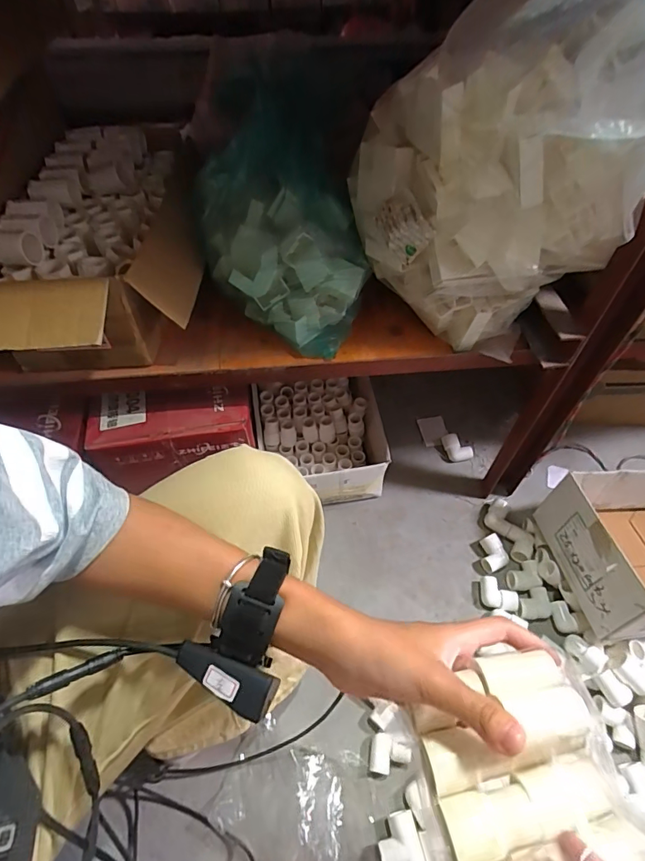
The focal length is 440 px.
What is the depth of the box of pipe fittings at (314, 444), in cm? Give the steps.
Endpoints: (257, 442), (388, 443)
Real size ≈ 25.1 cm
Size in the image = sqrt((388 - 257)^2 + (443 - 442)^2) = 131 px
Depth = focal length * real size / size in the image = 440 * 25.1 / 131 = 84.3 cm
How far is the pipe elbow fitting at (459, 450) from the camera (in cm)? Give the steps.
Endpoints: (442, 448), (472, 448)
Real size ≈ 6.1 cm
Size in the image = 472 - 442 = 30 px
Depth = focal length * real size / size in the image = 440 * 6.1 / 30 = 89.5 cm
